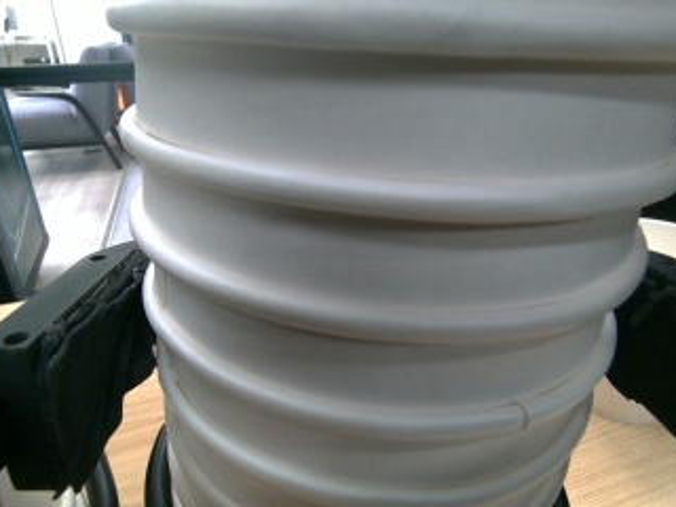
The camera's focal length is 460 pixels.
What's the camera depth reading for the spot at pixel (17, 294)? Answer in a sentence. It's about 138.6 centimetres away.
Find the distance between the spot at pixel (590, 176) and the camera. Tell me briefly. Looks like 4.5 centimetres.
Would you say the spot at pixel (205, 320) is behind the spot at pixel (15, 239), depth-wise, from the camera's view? Nope
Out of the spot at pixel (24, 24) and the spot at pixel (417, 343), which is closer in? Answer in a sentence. The spot at pixel (417, 343) is nearer the lens.
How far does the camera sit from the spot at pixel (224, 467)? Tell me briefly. About 6.1 centimetres.
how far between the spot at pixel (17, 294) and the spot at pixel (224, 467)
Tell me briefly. Roughly 165.2 centimetres in a straight line.
